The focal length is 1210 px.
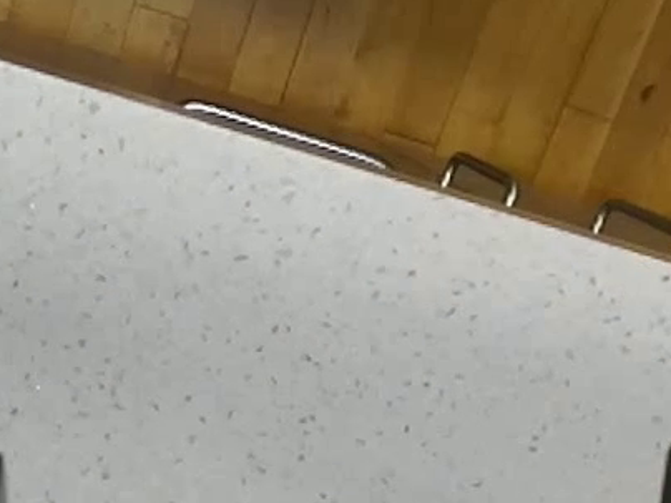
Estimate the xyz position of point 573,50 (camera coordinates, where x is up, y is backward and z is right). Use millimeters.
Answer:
(207, -1363, 240)

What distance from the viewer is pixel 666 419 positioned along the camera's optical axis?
1.557ft

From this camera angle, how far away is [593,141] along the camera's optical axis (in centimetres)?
139.4

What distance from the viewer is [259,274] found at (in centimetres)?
42.3

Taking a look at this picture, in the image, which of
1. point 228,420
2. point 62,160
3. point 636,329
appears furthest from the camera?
point 636,329

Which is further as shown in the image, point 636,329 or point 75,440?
point 636,329

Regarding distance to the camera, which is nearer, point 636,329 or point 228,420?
point 228,420

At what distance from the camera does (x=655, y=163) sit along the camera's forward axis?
4.653 ft

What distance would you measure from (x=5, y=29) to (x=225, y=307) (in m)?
0.883

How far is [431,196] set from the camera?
1.416 ft

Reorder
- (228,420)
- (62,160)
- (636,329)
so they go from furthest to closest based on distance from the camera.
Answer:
(636,329)
(228,420)
(62,160)

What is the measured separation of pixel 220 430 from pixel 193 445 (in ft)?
0.036

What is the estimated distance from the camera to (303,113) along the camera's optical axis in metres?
1.310

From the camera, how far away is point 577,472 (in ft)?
1.547

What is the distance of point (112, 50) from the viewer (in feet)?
4.091

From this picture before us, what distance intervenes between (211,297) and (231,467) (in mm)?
65

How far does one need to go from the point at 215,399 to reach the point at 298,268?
2.18 inches

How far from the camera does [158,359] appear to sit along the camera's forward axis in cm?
42.2

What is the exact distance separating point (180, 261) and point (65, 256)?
0.039 meters

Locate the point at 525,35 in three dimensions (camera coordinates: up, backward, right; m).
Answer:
(0.222, -1.346, 0.189)

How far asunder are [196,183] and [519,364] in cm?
13.6

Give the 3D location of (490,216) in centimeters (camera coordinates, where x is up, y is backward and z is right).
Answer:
(1.1, -43.9, 5.1)
